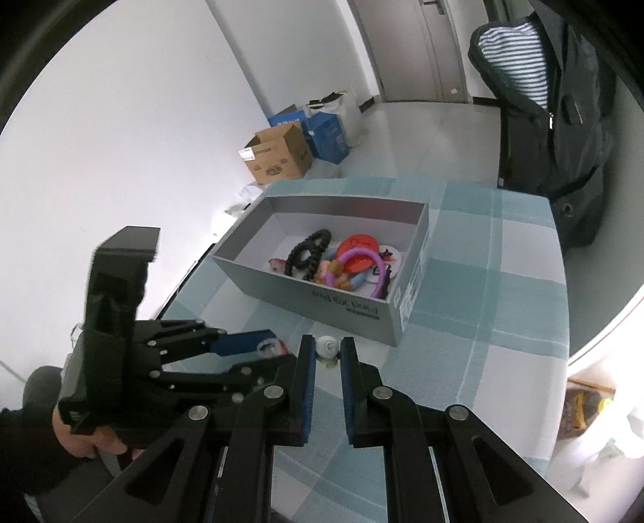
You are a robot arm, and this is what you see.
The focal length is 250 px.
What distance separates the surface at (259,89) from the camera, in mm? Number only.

1012

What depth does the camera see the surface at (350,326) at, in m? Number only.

0.186

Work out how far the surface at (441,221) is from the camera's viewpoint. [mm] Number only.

241

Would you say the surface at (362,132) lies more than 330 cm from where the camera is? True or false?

false

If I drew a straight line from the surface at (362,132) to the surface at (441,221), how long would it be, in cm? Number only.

143.4

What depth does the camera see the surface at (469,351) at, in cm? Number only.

15.4

